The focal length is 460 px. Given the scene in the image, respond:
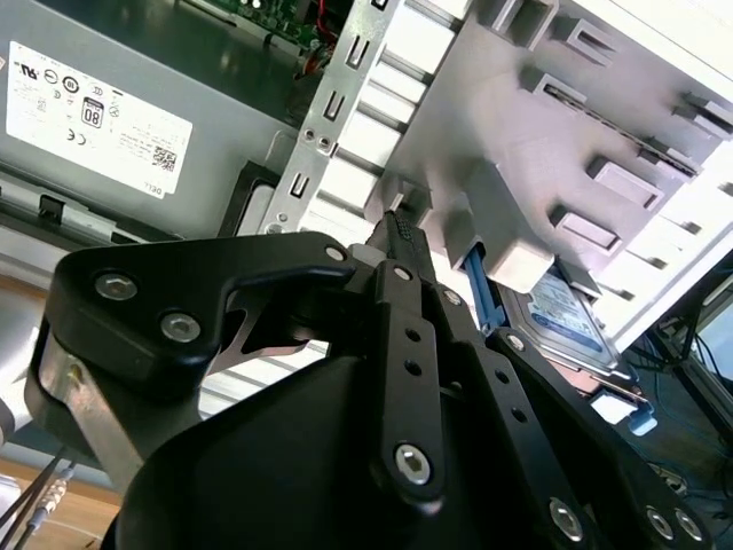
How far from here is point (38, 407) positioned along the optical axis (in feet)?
0.289

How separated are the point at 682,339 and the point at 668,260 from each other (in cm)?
94.5

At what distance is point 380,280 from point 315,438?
5.3cm

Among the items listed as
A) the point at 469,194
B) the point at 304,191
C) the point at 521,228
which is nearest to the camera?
the point at 304,191

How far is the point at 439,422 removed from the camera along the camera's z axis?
0.250ft

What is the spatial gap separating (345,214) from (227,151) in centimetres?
19.3

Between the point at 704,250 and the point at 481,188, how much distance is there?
22.7 centimetres

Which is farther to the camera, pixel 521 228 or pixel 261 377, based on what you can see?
pixel 261 377

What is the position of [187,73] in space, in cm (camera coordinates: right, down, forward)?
(-7.5, -8.3, 19.0)

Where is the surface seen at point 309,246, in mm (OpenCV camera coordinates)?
(-14, -6, 115)

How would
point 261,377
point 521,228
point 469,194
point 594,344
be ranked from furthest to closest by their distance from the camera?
point 261,377
point 469,194
point 594,344
point 521,228

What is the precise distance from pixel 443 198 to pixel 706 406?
1006 millimetres

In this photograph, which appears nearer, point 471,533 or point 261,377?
point 471,533

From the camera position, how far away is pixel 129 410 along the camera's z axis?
0.072 m

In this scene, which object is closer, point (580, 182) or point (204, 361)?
point (204, 361)

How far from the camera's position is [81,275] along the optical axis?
7.6 centimetres

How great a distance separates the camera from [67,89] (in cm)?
19.3

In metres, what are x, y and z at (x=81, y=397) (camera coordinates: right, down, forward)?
(-0.049, 0.022, 0.077)

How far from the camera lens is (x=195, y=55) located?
0.216 m

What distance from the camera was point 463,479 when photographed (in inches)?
3.00

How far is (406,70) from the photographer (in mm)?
329

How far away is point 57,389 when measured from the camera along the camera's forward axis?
8.2 centimetres

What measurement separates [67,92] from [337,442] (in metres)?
0.203
